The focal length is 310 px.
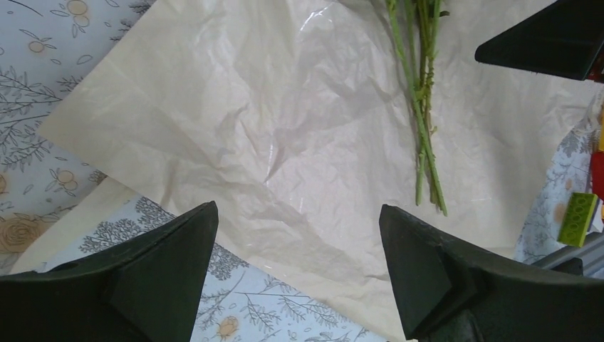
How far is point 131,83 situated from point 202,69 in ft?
0.178

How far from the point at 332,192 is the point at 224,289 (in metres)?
0.146

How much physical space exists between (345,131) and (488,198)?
0.865ft

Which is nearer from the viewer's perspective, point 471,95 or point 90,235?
point 90,235

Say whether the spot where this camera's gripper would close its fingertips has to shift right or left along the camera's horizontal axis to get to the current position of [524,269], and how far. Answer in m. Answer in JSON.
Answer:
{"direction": "right", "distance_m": 0.055}

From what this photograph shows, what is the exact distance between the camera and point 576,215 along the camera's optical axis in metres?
0.525

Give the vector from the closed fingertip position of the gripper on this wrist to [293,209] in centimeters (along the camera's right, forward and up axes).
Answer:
(-0.8, 16.6, -1.8)

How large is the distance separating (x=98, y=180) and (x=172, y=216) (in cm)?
6.3

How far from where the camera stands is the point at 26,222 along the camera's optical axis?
8.91 inches

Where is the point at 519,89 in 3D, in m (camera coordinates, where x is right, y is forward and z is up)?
(0.327, 0.458, 0.129)

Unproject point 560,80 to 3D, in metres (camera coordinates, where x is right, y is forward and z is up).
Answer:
(0.410, 0.484, 0.151)

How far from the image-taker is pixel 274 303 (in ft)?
1.028

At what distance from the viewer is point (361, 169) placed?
1.137 ft

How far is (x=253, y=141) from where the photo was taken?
0.290m

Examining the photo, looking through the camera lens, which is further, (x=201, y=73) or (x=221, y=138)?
(x=221, y=138)

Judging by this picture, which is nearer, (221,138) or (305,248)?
(221,138)

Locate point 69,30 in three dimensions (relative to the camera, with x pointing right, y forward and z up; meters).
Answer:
(-0.179, 0.231, 0.109)

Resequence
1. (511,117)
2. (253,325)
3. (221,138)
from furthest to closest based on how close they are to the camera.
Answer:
(511,117) → (253,325) → (221,138)

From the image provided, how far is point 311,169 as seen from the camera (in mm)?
320

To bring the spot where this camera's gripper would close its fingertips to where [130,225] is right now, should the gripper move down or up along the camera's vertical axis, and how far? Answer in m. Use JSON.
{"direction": "down", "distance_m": 0.024}

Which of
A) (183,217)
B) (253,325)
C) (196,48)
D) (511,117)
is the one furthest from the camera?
(511,117)

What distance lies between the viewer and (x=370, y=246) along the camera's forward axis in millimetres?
359

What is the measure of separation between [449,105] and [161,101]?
0.345 m

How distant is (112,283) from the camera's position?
0.221 feet

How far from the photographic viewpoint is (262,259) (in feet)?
0.980

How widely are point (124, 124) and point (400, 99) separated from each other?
0.289 metres

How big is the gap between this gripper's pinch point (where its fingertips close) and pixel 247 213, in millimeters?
155
